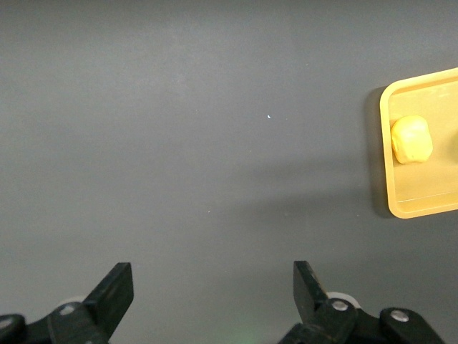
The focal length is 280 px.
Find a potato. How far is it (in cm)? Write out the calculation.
Location: (411, 140)
Endpoints: (408, 115), (414, 161)
Apparent span = sqrt((414 - 408)^2 + (161 - 115)^2) = 46 px
Real span ≈ 8.4 cm
Distance = focal length * real span / apparent span = 280 * 8.4 / 46 = 51.1 cm
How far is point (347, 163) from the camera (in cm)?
54.4
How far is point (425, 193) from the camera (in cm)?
55.1
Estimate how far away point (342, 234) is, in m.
0.580
